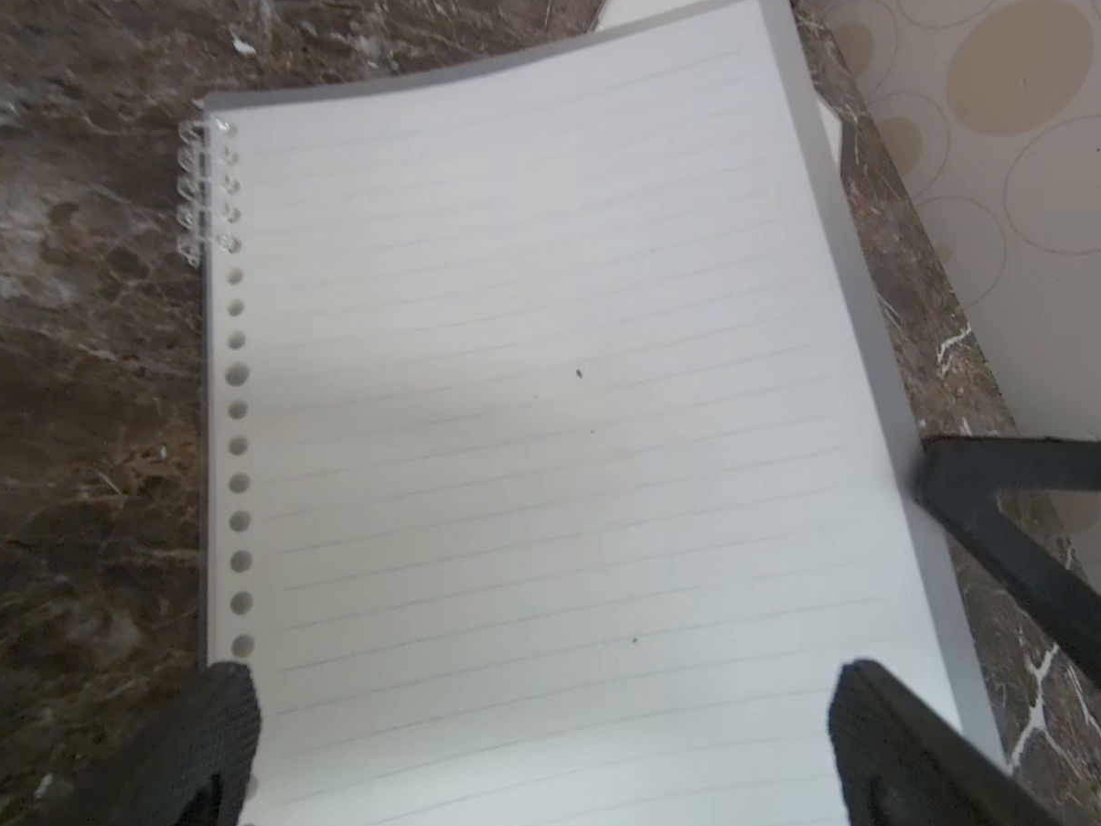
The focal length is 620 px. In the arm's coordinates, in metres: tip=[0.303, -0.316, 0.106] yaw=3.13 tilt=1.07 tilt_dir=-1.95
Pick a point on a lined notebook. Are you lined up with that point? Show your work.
Lined notebook: at (561, 534)
Where the gripper would land, going straight down: (351, 699)
Error right in the image: about 0.045 m
Error up in the image: about 0.039 m
Image right, in the arm's axes = (cos(yaw), sin(yaw)) = (cos(3.13), sin(3.13)) = (-1.000, 0.012)
Image up, in the arm's axes = (-sin(yaw), cos(yaw)) = (-0.012, -1.000)
Move = error right * image right + error up * image up = 0.045 * (-1.000, 0.012) + 0.039 * (-0.012, -1.000) = (-0.045, -0.038) m
Target = tip + move = (0.303, -0.316) + (-0.045, -0.038) = (0.258, -0.354) m
Distance to move = sqrt((-0.045)^2 + (-0.038)^2) = 0.059 m
Lined up (within 0.02 m)? 0.059 >= 0.02, so no
